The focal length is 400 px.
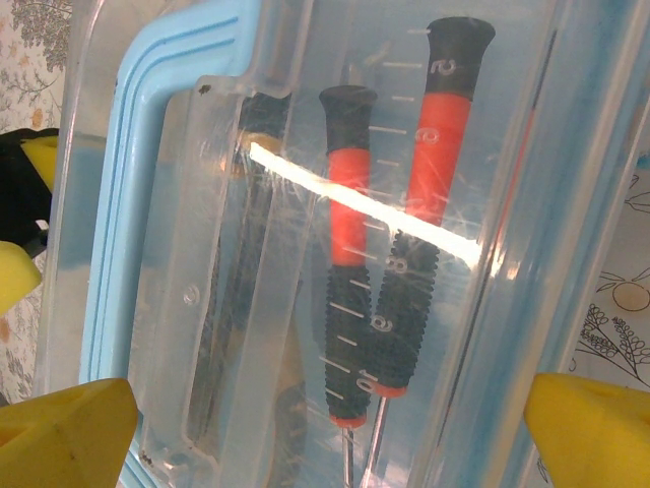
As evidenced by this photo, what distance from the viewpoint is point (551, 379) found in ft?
0.28

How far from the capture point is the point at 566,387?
8.1cm

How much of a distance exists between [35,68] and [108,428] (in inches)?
17.75

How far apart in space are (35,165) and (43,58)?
0.911 feet

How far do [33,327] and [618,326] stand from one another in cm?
49.5

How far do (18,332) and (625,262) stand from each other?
53.6 cm

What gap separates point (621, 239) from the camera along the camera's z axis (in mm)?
149

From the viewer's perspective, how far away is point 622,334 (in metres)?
0.15

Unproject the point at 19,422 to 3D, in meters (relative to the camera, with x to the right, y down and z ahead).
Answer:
(-0.056, 0.032, 0.071)

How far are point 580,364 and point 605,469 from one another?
0.10m

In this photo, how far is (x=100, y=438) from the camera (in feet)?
0.26

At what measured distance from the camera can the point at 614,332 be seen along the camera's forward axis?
15.1 cm

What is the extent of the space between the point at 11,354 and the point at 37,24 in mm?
349

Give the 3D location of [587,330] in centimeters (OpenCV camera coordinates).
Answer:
(10.3, 3.5, 15.6)

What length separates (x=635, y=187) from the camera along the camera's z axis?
146 millimetres

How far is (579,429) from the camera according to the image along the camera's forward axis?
77 mm

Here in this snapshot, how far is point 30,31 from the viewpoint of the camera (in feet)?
1.30

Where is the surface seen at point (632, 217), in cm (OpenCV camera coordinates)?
(11.4, -1.0, 14.7)
